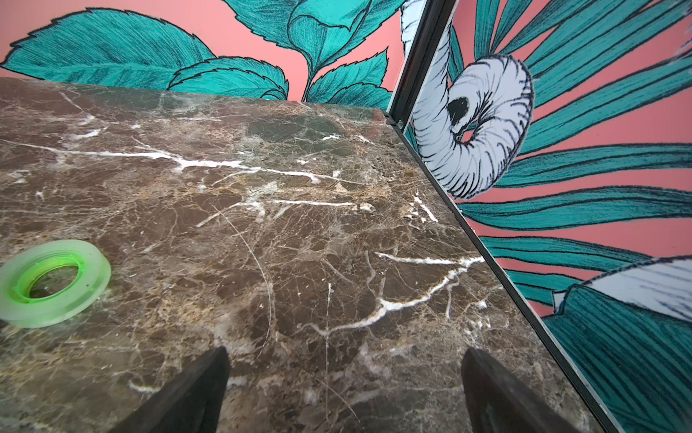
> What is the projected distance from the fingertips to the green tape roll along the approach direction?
Depth-wise, along the approach, the green tape roll lies in front of the fingers by 71 millimeters.
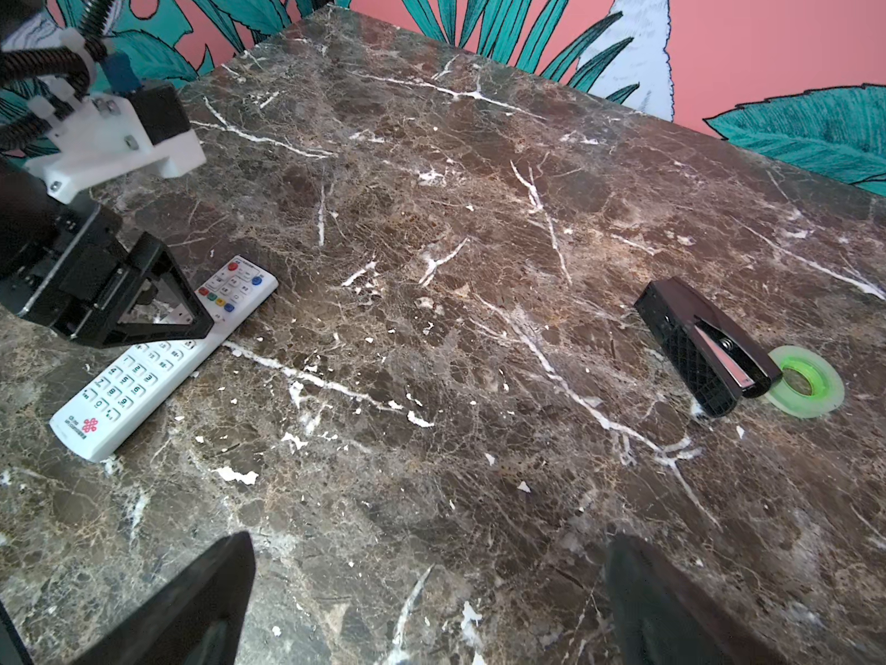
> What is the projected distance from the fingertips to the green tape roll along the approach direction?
Depth-wise, along the approach, the green tape roll lies in front of the fingers by 184 millimeters.
